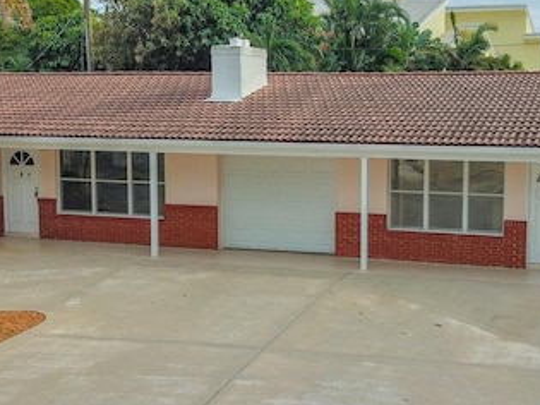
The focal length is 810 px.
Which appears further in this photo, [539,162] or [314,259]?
[314,259]

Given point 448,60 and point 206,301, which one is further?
point 448,60

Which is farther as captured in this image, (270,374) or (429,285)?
(429,285)

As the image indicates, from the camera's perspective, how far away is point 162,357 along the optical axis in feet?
30.3

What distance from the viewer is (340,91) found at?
56.1 feet

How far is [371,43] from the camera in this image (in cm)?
3006

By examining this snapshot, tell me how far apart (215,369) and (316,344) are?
4.72ft

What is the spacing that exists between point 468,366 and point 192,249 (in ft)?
27.9

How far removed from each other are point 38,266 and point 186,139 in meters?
3.36

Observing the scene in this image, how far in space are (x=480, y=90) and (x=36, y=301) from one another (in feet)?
30.7

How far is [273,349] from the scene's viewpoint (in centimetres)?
947

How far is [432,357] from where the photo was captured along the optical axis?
8994 millimetres

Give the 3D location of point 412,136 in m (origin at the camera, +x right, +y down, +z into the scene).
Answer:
(2.41, -1.12, 13.47)

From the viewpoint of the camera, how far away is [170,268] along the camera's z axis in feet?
47.0

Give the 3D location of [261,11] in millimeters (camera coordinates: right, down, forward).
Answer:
(-295, -6968, 29497)

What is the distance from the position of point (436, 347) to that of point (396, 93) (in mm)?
8156

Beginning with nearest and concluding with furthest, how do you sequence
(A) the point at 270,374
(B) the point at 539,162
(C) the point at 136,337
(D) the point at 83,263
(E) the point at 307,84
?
(A) the point at 270,374, (C) the point at 136,337, (B) the point at 539,162, (D) the point at 83,263, (E) the point at 307,84

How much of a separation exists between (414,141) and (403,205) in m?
1.87

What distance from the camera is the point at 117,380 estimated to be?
27.9 feet

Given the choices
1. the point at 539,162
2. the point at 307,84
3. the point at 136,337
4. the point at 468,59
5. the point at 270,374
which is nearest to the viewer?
the point at 270,374

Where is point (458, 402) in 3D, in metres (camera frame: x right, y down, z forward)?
(1.79, 1.91, 7.56)

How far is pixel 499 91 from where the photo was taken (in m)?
15.9

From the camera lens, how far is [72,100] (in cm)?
1842
